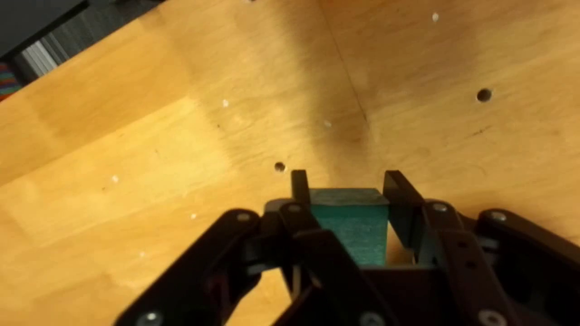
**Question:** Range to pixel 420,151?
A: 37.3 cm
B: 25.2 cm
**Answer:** B

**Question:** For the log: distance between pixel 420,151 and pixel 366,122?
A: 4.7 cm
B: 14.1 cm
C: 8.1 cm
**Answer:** A

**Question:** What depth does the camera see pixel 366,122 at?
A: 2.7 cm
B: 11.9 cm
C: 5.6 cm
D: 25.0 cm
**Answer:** D

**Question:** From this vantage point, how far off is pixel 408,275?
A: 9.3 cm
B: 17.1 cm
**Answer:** A

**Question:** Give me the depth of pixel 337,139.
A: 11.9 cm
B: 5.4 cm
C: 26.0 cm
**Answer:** C

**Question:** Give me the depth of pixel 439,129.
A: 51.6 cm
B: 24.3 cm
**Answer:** B

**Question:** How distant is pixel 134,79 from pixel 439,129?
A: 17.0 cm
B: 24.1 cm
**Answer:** B

